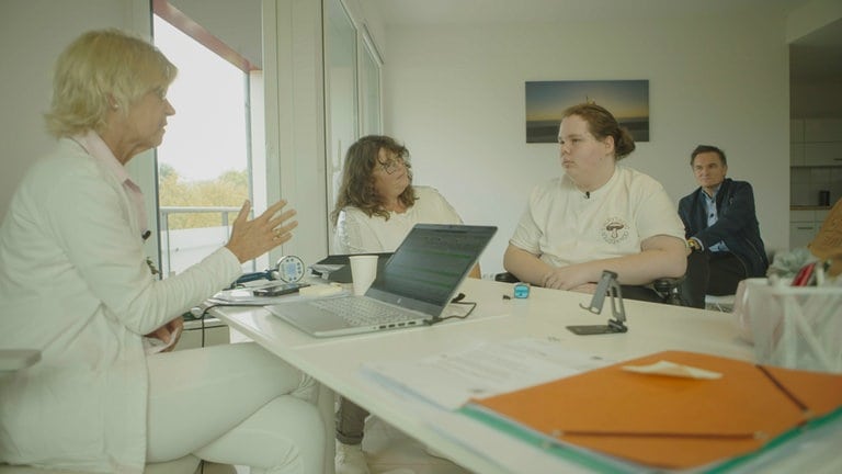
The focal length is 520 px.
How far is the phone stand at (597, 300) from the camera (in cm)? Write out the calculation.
Edges: (603, 270), (603, 334)
Actual size parallel to the image plane: about 11.7 cm
Size in pixels = 334 - 270 = 64 px
Depth = focal length * actual size / size in pixels = 520 * 11.7 / 64 = 95.1 cm
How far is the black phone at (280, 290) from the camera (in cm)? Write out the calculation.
Edges: (253, 295), (308, 284)
Actual size parallel to the image plane: about 15.4 cm
Size in pixels = sqrt((308 - 253)^2 + (295 - 284)^2) = 56 px
Depth = focal length * actual size / size in pixels = 520 * 15.4 / 56 = 143.0 cm
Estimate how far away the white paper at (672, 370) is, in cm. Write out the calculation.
Edges: (623, 366), (722, 377)
Actual size parallel to the image plane: about 11.3 cm
Size in pixels = sqrt((722 - 623)^2 + (377 - 366)^2) = 100 px
Depth = focal length * actual size / size in pixels = 520 * 11.3 / 100 = 58.8 cm
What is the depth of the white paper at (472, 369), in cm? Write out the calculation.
Edges: (366, 370), (608, 361)
Actual size parallel to the image plane: about 30.2 cm
Size in pixels = sqrt((608 - 366)^2 + (370 - 361)^2) = 242 px
Depth = focal length * actual size / size in pixels = 520 * 30.2 / 242 = 64.9 cm
